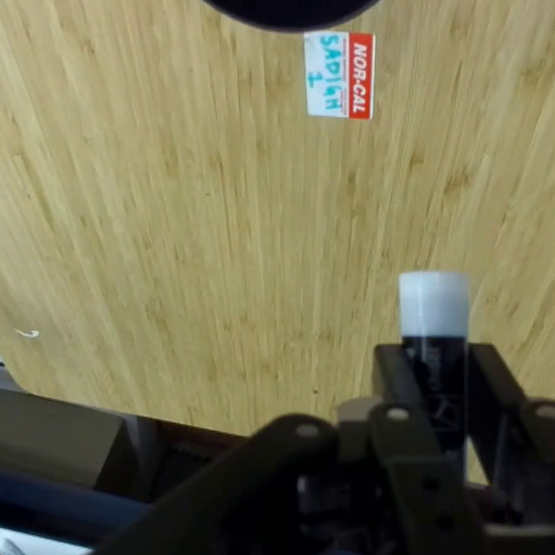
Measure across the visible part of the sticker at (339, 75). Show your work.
True size ~ 3.7 cm
Opposite edges: (306, 75), (373, 75)
Size in pixels = 373 - 306 = 67 px
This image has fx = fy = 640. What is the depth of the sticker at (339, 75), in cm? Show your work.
Distance = focal length * true size / size in pixels = 640 * 3.7 / 67 = 35.3 cm
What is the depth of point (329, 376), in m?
0.584
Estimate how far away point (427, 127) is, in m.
0.365
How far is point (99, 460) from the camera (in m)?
0.858
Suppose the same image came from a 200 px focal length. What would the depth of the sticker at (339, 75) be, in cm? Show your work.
Distance = focal length * true size / size in pixels = 200 * 3.7 / 67 = 11.0 cm
